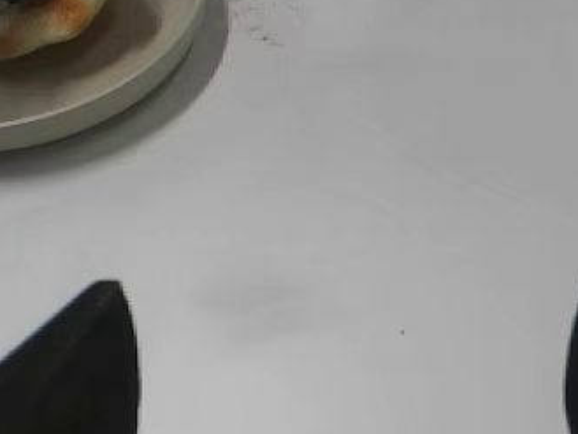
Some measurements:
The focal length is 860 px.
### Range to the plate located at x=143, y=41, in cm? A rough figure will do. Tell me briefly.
Close to 46 centimeters.

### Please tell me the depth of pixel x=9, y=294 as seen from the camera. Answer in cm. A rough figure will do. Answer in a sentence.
The camera is 39 centimeters from pixel x=9, y=294.

